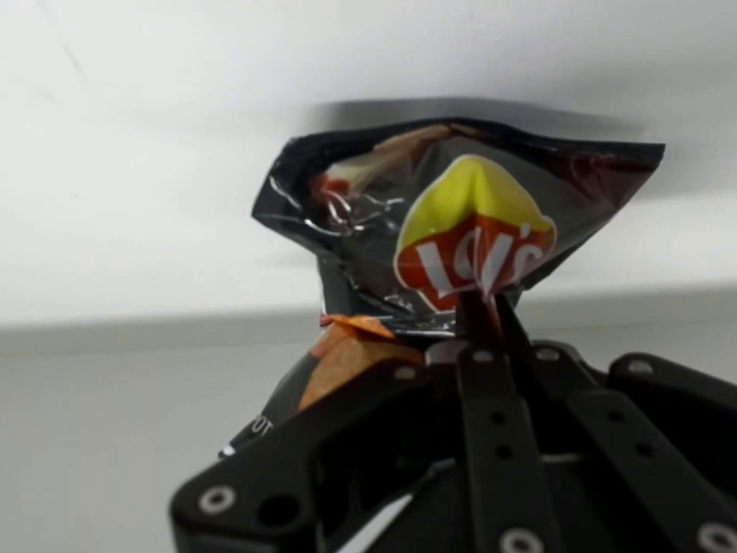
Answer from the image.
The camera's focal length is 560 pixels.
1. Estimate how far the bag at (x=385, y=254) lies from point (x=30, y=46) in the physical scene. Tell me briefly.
I'd say 10.8 cm.
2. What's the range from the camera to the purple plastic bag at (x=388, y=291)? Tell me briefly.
The camera can't see the purple plastic bag from here.
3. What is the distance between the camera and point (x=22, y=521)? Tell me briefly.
Approximately 39.6 cm.
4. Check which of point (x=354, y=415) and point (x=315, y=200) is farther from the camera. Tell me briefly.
Point (x=315, y=200) is farther.
